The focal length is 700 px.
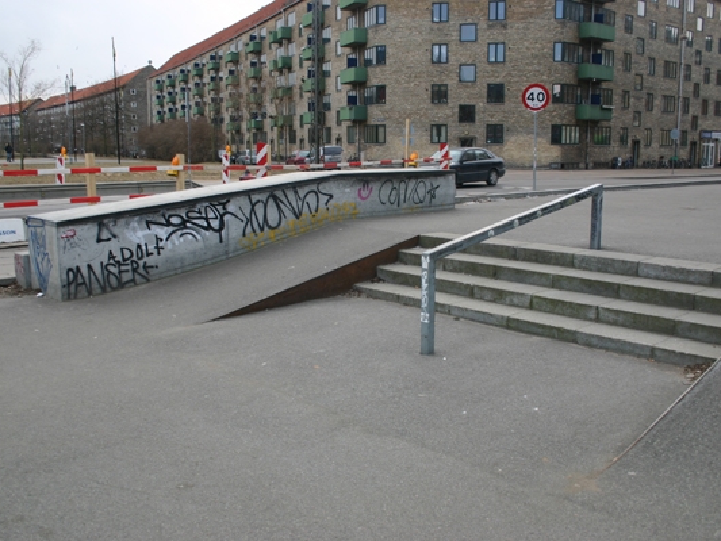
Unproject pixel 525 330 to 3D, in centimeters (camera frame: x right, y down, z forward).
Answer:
(150, 55, 639)

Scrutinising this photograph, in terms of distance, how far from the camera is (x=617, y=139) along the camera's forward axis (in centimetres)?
6037

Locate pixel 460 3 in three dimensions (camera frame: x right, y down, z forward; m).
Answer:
(7.94, -21.17, 55.66)

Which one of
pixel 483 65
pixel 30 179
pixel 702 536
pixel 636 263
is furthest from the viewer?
pixel 483 65

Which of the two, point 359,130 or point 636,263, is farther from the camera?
point 359,130

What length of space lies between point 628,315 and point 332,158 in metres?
42.5

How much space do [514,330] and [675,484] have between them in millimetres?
2982

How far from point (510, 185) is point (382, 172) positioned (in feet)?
55.1

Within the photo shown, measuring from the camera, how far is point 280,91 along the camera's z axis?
3059 inches

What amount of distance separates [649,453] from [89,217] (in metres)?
6.52

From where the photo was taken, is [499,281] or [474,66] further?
[474,66]

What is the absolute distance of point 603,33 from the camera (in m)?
56.0

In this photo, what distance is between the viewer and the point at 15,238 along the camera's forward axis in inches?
474

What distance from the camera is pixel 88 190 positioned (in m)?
13.6

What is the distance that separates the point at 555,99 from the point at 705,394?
55.1m

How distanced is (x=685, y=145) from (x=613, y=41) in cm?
1574

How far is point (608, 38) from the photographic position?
56.4 meters

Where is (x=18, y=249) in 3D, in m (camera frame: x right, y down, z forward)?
(-5.63, -0.35, 11.71)

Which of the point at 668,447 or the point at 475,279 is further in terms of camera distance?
the point at 475,279

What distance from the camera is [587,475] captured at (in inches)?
149

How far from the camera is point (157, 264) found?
8.76 metres

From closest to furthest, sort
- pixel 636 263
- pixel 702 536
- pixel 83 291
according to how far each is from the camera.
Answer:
pixel 702 536
pixel 636 263
pixel 83 291

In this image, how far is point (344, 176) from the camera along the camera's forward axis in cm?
1036
